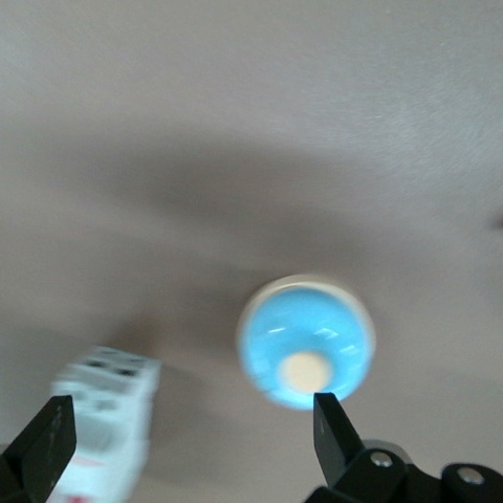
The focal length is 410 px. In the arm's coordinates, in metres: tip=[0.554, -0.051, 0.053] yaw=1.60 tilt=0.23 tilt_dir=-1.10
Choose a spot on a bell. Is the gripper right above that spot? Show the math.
Bell: at (306, 342)
Going straight down, the gripper lands at: (222, 339)
Gap right in the picture ≈ 0.045 m
Gap up in the picture ≈ 0.018 m
Picture right, in the arm's axes = (cos(yaw), sin(yaw)) = (cos(1.60), sin(1.60)) = (-0.029, 1.000)
Picture up, in the arm's axes = (-sin(yaw), cos(yaw)) = (-1.000, -0.029)
Move = gap right × picture right + gap up × picture up = 0.045 × (-0.029, 1.000) + 0.018 × (-1.000, -0.029) = (-0.019, 0.044) m
New position = tip + move = (0.554, -0.051) + (-0.019, 0.044) = (0.535, -0.007) m
Length of the move = √((-0.019)² + 0.044²) = 0.048 m
Lined up (within 0.02 m)? 0.048 ≥ 0.02, so no
